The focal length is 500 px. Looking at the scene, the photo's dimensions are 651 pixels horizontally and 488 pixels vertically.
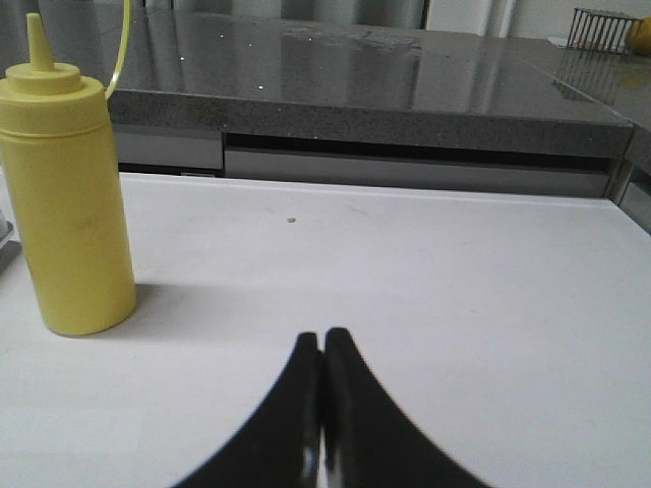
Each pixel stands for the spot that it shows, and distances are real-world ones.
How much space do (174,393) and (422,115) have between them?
37.7 centimetres

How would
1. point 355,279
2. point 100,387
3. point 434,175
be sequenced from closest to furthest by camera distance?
point 100,387, point 355,279, point 434,175

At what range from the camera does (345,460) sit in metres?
0.069

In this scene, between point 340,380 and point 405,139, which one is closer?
point 340,380

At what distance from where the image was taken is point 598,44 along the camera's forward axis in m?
1.013

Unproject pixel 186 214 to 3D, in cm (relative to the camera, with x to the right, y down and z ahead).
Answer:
(-13.7, -1.9, 50.5)

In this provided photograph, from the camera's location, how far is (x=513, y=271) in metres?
0.457

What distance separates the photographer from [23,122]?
26.9cm

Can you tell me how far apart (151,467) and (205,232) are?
0.247 m

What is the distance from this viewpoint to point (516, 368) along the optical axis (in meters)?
0.350

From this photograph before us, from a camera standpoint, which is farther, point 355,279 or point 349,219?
point 349,219

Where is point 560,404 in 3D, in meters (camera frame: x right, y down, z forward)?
(0.153, 0.110, 0.325)

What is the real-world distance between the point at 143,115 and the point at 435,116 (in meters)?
0.311

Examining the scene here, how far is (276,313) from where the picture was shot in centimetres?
38.4

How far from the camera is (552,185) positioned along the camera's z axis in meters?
0.601

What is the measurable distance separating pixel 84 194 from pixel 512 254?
0.373 m

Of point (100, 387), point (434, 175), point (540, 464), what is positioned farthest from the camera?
point (434, 175)

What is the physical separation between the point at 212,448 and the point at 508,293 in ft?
0.891

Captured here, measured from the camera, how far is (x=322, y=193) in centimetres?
56.8

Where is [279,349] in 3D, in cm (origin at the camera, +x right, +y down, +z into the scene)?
(-3.0, 8.2, 35.0)

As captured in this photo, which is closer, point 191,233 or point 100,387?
point 100,387

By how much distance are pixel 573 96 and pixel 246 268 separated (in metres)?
0.490

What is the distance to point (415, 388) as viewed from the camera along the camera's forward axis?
1.072 ft
